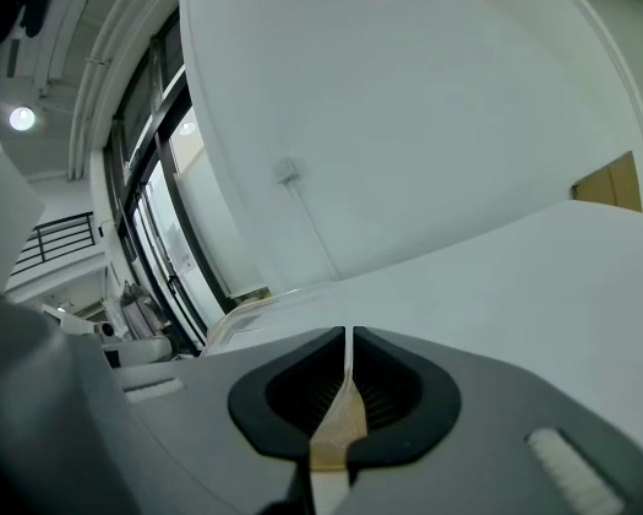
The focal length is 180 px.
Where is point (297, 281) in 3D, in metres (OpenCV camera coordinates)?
(-0.116, 0.113, 0.881)

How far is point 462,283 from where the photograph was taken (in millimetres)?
322

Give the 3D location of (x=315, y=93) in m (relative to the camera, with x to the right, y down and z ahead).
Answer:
(-0.045, -0.624, 0.558)

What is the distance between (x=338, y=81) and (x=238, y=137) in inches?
20.31

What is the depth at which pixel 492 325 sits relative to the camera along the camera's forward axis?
0.201 meters

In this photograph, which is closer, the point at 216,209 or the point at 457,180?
the point at 457,180

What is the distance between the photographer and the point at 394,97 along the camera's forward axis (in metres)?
0.468

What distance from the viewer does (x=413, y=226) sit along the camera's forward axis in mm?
604

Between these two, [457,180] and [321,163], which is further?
[321,163]

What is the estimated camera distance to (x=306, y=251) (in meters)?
0.806

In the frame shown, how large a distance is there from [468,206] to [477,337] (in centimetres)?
50.9

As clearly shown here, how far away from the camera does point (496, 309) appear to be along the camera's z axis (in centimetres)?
21.7

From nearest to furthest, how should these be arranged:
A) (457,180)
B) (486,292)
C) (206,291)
(486,292)
(457,180)
(206,291)

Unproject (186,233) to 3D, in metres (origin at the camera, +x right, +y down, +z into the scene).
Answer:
(-1.232, -0.189, 1.523)

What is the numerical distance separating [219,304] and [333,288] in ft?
4.412

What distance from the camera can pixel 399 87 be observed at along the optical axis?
0.448 metres

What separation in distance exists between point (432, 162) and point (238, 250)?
1391 mm

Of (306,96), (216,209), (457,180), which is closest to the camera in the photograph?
(457,180)

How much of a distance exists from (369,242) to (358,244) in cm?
4.5

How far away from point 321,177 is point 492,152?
2.103ft

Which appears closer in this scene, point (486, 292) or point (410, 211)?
point (486, 292)

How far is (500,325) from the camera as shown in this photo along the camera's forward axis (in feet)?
0.629

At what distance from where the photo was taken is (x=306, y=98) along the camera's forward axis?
1.890 ft
